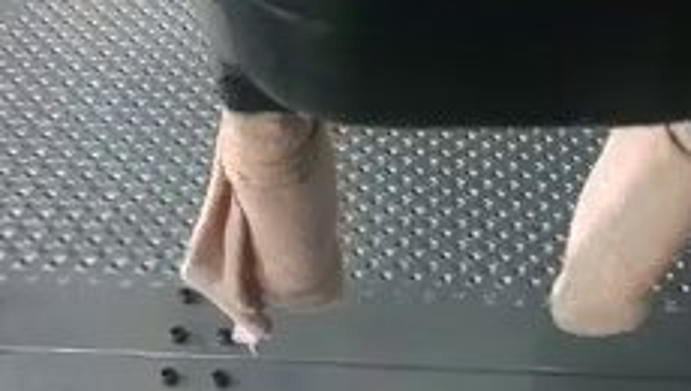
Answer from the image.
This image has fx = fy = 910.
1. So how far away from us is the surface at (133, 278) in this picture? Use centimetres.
Its depth is about 61.6 centimetres.
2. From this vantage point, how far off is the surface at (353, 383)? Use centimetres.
I'd estimate 55.6 centimetres.
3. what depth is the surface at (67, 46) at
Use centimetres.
About 78.5 centimetres from the camera.
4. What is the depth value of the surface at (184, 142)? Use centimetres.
Estimated at 70.4 centimetres.
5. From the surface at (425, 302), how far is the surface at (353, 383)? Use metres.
It comes to 0.077 metres.
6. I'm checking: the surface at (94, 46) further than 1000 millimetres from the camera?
no
